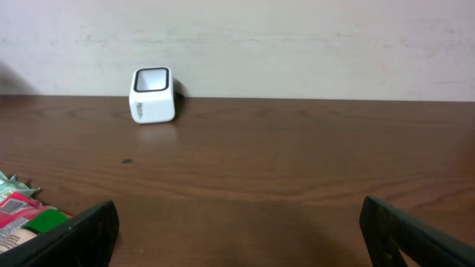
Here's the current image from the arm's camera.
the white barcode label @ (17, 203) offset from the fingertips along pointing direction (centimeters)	15.3
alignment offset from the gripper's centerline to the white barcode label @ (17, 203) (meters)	left by 0.265, then down by 0.128
